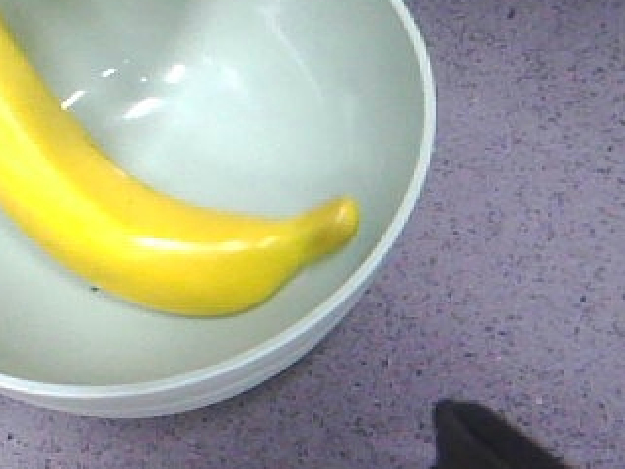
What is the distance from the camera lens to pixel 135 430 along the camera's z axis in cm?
34.4

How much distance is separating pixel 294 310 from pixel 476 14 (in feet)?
0.60

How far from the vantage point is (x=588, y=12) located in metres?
0.45

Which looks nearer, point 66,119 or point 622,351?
point 66,119

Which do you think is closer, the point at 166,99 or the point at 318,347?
the point at 318,347

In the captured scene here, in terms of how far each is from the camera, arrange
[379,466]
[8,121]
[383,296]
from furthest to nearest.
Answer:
[383,296] → [379,466] → [8,121]

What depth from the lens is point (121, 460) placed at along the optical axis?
1.110ft

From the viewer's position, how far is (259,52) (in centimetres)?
38.3

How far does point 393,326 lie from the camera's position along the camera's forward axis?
1.206 feet

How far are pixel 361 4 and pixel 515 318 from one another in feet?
0.42

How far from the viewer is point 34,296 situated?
35.0cm

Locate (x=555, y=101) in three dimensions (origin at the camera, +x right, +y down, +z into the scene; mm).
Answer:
(99, -55, 422)

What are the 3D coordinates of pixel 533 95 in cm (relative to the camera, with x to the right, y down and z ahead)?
(9.1, -5.8, 42.4)

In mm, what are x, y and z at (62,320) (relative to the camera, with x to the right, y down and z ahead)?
(-91, 32, 348)

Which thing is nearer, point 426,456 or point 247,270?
point 247,270

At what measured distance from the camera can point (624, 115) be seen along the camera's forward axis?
41.9 cm

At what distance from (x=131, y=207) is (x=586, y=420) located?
17.3cm

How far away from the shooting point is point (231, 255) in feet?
1.04

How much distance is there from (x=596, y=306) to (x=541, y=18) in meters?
0.14

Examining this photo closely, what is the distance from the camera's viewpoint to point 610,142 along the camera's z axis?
16.23 inches

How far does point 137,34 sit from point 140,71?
15 millimetres

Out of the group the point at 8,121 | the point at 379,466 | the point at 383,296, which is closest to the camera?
the point at 8,121

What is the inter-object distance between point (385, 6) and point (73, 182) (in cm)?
11.8
